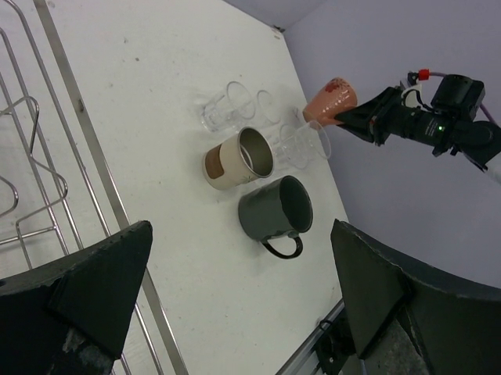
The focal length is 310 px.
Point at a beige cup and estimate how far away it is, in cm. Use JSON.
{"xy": [240, 160], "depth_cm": 40.8}
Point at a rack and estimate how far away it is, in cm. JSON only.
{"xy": [39, 191], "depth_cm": 28.4}
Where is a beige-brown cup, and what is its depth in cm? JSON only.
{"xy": [337, 98], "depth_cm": 63.9}
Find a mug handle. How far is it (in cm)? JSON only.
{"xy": [298, 241], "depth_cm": 45.5}
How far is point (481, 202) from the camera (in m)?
0.700
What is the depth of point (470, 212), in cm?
71.4
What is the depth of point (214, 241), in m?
0.433
